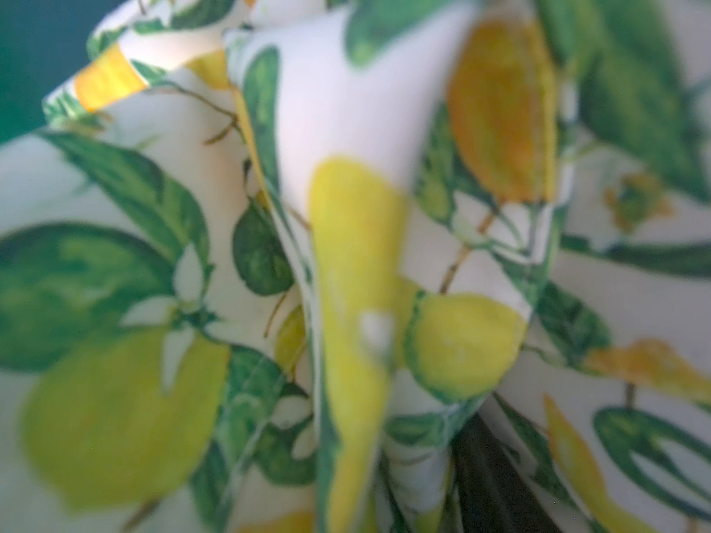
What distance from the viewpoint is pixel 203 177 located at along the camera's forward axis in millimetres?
66

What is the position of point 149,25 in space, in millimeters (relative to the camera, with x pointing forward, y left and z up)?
(76, 51, 57)

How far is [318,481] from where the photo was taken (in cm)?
5.6

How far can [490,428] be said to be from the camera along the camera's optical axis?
77 millimetres

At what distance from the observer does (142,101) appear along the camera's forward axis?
0.065 meters

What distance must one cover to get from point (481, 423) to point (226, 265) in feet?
0.240

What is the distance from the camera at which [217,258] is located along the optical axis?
0.065 m

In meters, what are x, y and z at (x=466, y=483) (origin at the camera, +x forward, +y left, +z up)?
(0.074, -0.027, -0.049)

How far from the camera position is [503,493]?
6.1 centimetres

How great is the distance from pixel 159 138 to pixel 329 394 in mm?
58

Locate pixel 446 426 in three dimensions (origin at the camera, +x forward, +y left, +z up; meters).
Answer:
(0.056, -0.017, -0.028)

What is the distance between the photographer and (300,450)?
0.067 metres

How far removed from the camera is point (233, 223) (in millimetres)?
68

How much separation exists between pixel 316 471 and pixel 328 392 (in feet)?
0.062

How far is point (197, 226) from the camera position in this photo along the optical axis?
64mm
